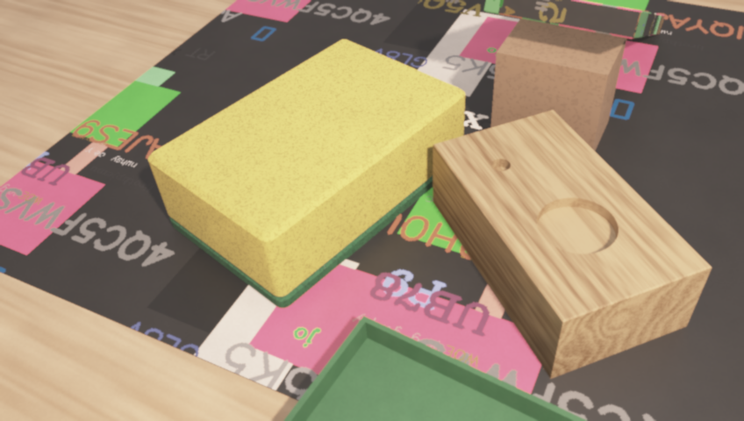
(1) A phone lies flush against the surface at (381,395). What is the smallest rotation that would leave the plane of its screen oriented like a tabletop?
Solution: 0°.
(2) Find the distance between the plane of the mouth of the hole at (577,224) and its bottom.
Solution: 0.4 cm.
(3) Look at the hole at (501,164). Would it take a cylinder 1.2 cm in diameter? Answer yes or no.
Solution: No.
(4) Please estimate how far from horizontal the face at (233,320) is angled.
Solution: 0°.
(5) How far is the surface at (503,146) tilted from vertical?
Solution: 90°.
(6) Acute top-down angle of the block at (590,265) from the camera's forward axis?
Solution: 17°.
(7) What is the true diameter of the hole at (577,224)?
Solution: 2.7 cm.
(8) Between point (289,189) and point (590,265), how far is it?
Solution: 10.7 cm.
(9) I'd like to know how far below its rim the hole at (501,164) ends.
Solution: 0.4 cm.
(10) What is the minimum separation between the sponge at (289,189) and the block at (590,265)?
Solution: 0.5 cm.
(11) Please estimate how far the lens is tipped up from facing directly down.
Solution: 46°.
